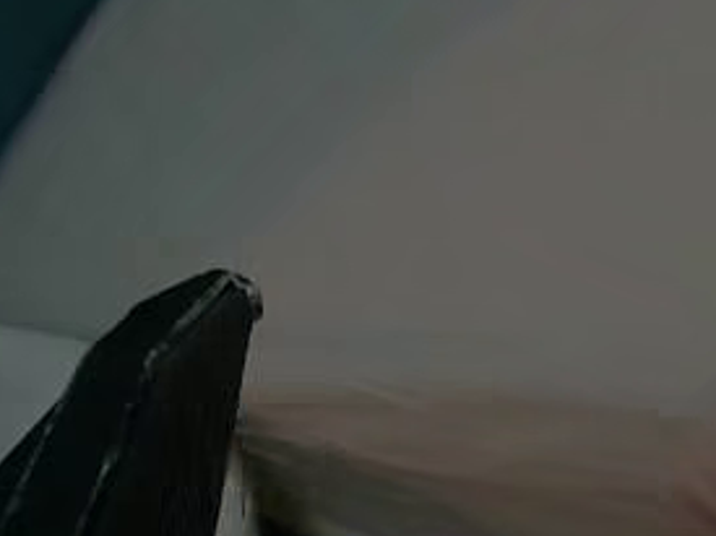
Operator: Say the depth of the spot at (709, 243). Measure in centimeters. No need to be exact.
Robot: 41 cm
Operator: Compute the norm of the vector from the spot at (449, 321) to the spot at (667, 180). Measure in centimeters. No need to be exact.
Robot: 11 cm
Operator: What distance separates the spot at (683, 334) from the camera, in centimeters? No need to be exact.
Robot: 39 cm
